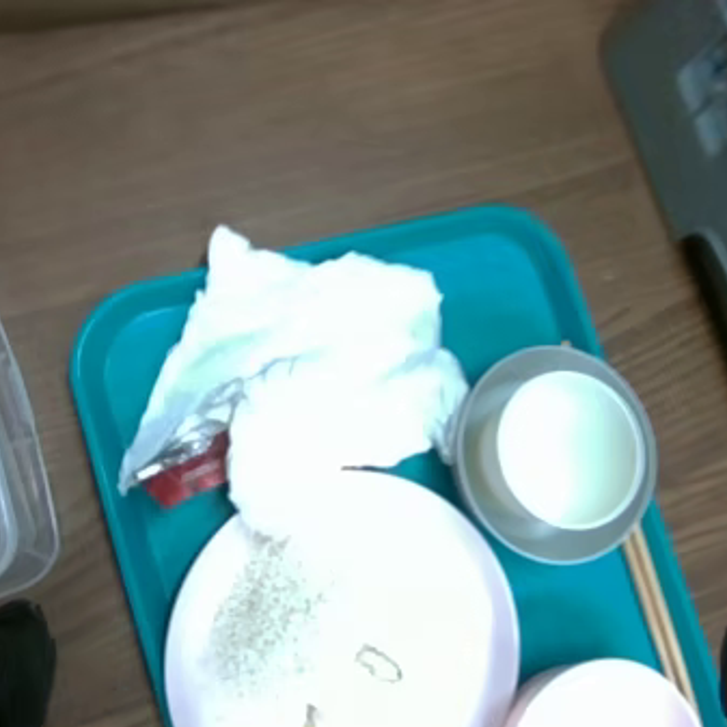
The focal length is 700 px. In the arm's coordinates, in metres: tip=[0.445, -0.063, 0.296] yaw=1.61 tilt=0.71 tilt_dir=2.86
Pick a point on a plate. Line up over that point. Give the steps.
Plate: pixel (415, 723)
Where the gripper would land: (245, 566)
Gap right in the picture ≈ 0.095 m
Gap up in the picture ≈ -0.084 m
Picture right, in the arm's axes = (cos(yaw), sin(yaw)) = (cos(1.61), sin(1.61)) = (-0.039, 0.999)
Picture up, in the arm's axes = (-sin(yaw), cos(yaw)) = (-0.999, -0.039)
Move = gap right * picture right + gap up * picture up = 0.095 * (-0.039, 0.999) + (-0.084) * (-0.999, -0.039) = (0.080, 0.098) m
New position = tip + move = (0.445, -0.063) + (0.080, 0.098) = (0.525, 0.035) m
Distance to move = sqrt(0.080^2 + 0.098^2) = 0.127 m
Lined up before the move (within 0.02 m)? 0.127 >= 0.02, so no
